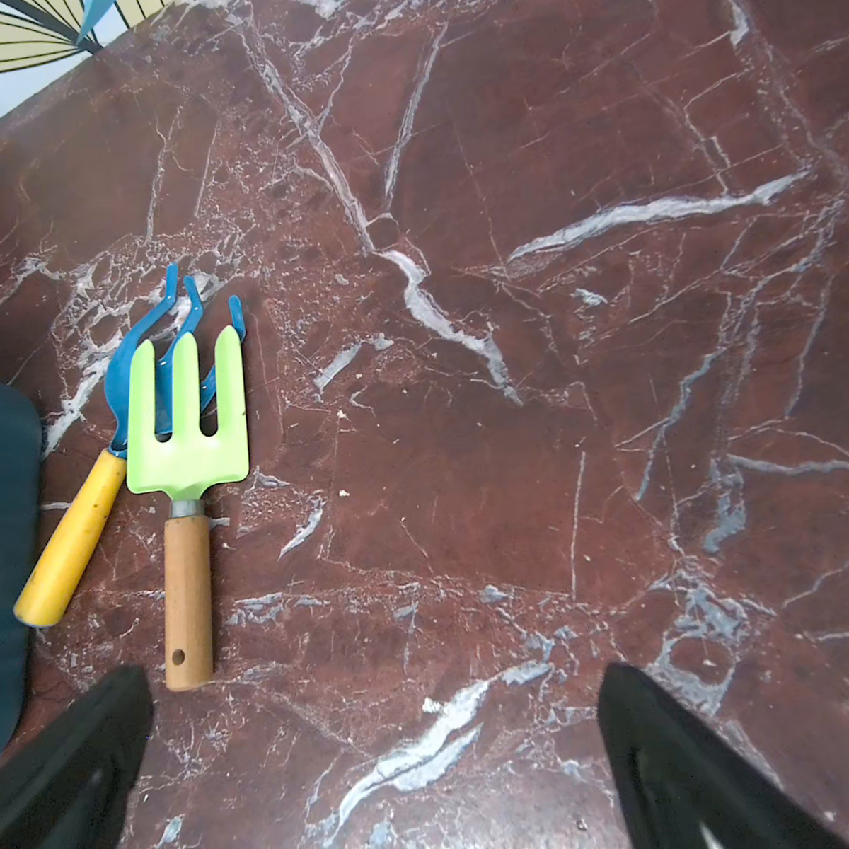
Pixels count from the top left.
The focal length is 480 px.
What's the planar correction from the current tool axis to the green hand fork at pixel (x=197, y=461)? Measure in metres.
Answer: 0.102 m to the left, then 0.056 m down
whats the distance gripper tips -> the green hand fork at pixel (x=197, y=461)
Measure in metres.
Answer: 0.207 m
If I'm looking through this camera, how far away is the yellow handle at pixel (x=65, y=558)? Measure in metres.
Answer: 0.278 m
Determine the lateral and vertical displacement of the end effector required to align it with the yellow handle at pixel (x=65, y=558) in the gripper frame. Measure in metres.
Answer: 0.180 m to the left, then 0.105 m down
